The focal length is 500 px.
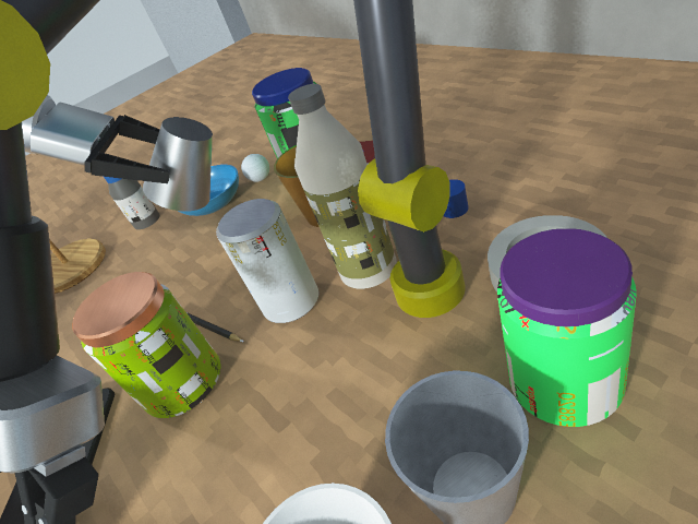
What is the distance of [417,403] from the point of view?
33.9 centimetres

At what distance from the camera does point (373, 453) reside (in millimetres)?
400

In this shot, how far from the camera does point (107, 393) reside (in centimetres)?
52.8

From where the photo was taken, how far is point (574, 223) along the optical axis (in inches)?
19.27

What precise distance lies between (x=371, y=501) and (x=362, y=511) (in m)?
0.020

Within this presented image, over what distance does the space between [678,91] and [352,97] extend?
519 millimetres

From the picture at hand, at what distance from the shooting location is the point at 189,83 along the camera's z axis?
4.266ft

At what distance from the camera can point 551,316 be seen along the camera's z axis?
0.295m

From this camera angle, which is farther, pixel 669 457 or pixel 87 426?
pixel 669 457

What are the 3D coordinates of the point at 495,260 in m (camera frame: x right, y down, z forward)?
(0.142, -0.002, 0.483)

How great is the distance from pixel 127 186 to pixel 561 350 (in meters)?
0.657

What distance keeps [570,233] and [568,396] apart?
0.111m

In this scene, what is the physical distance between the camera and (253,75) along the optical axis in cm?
119.7

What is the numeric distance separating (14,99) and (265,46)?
1254 millimetres

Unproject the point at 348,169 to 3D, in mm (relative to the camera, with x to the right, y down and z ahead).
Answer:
(0, -83, 454)

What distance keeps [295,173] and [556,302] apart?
436 mm

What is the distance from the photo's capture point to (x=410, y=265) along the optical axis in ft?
1.513

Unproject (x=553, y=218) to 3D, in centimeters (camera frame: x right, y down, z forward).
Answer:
(20.7, -4.4, 50.3)

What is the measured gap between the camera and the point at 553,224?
497 millimetres
